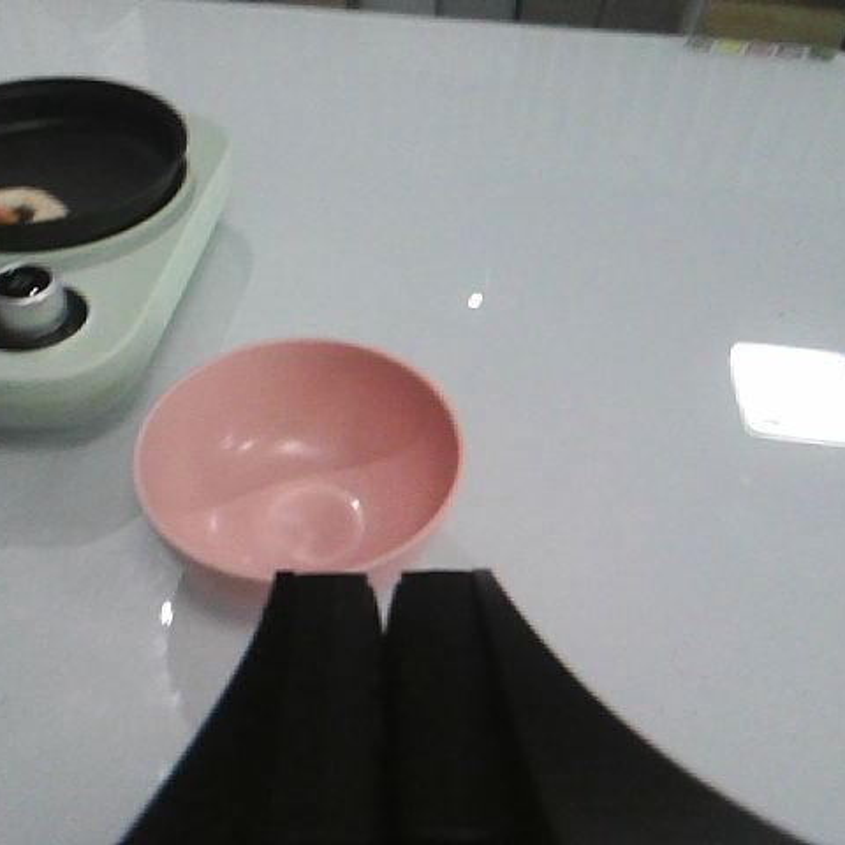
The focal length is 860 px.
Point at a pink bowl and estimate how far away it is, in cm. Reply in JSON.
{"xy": [300, 456], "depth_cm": 40.3}
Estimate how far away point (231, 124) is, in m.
0.68
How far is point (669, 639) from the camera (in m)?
0.36
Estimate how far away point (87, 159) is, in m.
0.52
